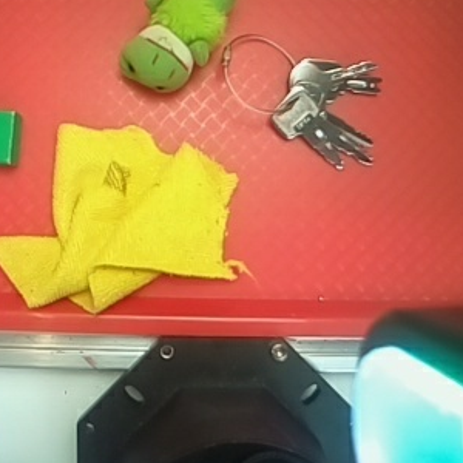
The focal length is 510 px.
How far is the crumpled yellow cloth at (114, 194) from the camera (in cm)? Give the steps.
Actual size: about 9.4 cm
Opposite edges: (112, 305), (116, 129)
Size in pixels = sqrt((116 - 112)^2 + (305 - 129)^2) = 176 px
Distance = focal length * actual size / size in pixels = 510 * 9.4 / 176 = 27.2 cm
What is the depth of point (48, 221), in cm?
28.3
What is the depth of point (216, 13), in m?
0.258
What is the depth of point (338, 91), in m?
0.288
